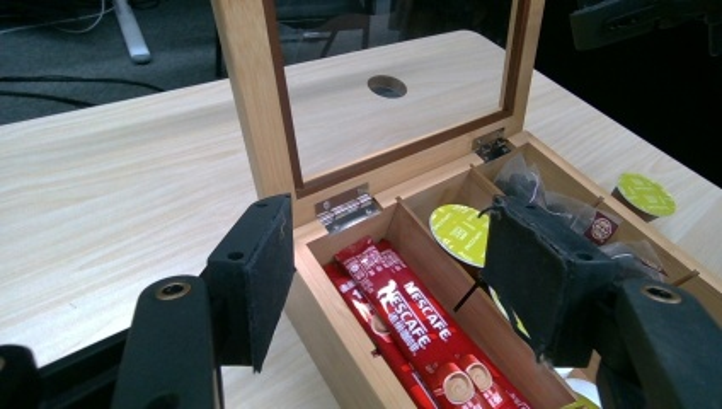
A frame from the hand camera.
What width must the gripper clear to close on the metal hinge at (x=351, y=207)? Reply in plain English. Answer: The metal hinge at (x=351, y=207) has a width of 2.0 cm.
